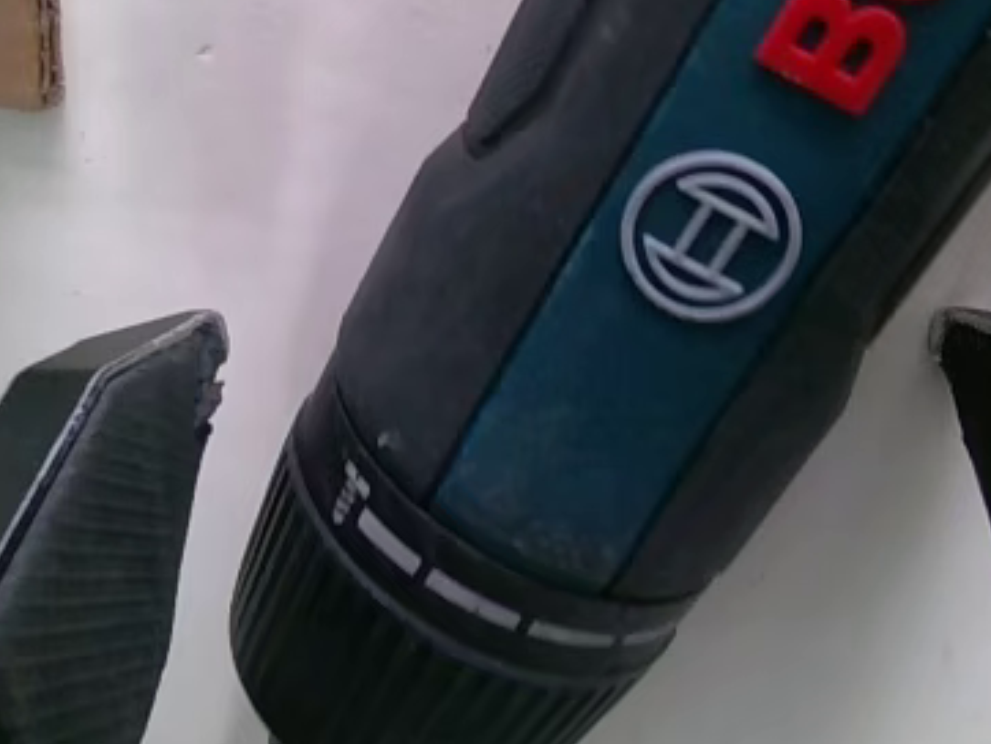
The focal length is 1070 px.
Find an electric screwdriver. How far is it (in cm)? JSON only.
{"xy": [778, 151], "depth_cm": 7.3}
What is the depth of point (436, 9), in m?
0.107
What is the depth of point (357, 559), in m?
0.092
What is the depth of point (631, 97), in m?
0.075
